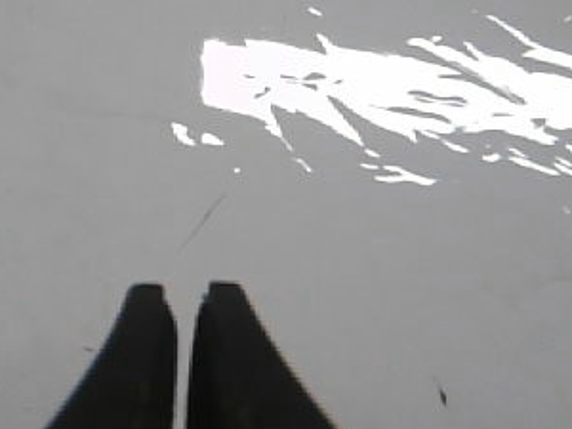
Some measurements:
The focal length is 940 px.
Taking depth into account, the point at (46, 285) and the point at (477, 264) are 96 mm apart.
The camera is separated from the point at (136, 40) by 219 mm.
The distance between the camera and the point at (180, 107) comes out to 217 mm.
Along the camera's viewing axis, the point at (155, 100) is 216 mm out.
